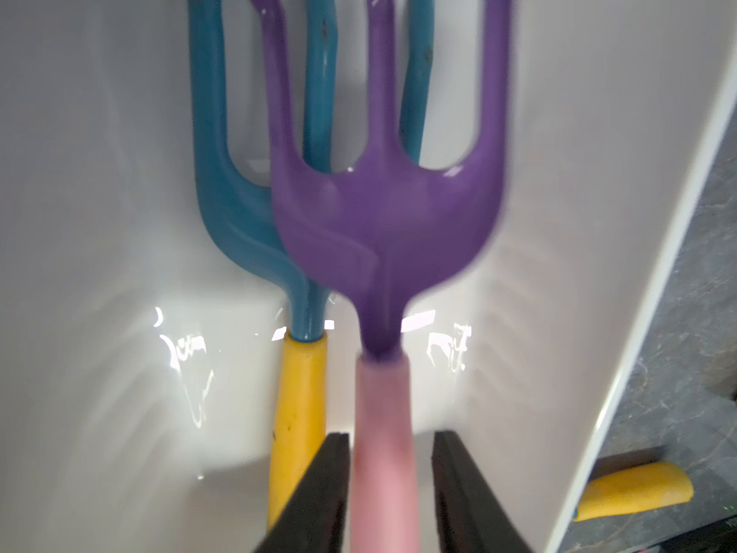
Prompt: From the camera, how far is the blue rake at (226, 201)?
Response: Maybe 98 mm.

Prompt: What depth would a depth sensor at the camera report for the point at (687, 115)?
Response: Its depth is about 66 mm.

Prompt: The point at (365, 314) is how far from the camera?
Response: Depth: 86 mm.

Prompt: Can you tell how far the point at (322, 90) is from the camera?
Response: Looks like 96 mm.

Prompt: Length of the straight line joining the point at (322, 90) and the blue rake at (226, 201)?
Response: Roughly 44 mm in a straight line.

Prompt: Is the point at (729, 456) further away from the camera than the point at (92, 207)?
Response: Yes

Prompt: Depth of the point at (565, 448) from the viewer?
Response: Roughly 104 mm.

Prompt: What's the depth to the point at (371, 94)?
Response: Approximately 101 mm.

